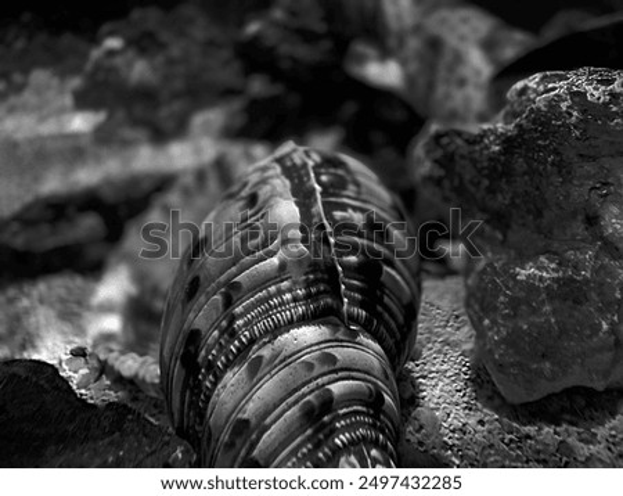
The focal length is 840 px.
camera depth of the ribbed seashell at (294, 317) (meters): 0.095
the surface at (248, 272) camera range (meters): 0.098
the surface at (475, 408) z-depth (meters): 0.107
the surface at (197, 401) depth from viewpoint (meters): 0.097
the surface at (8, 344) depth from viewpoint (meters): 0.123
